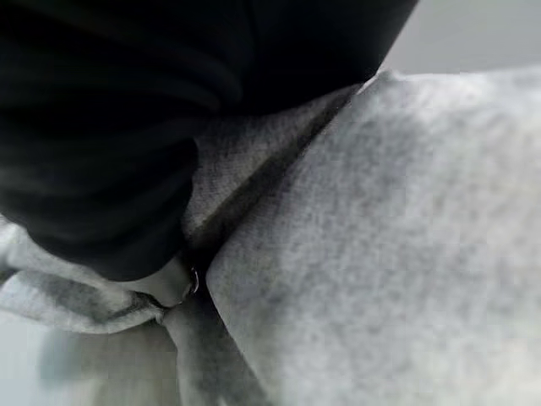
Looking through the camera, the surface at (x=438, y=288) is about 66 mm away.
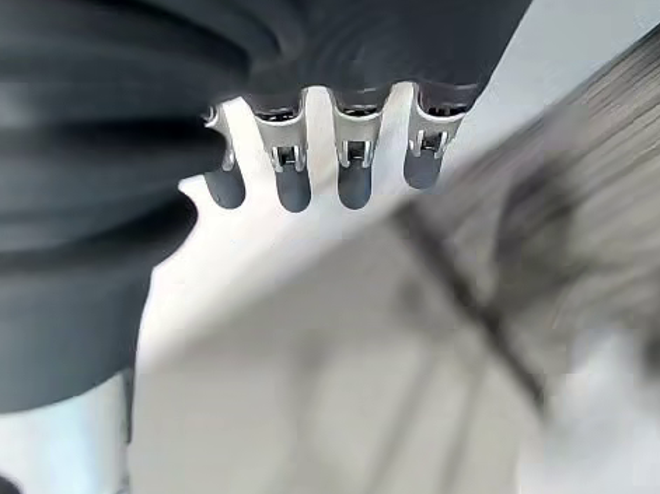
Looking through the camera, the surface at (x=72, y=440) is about 85 mm away.
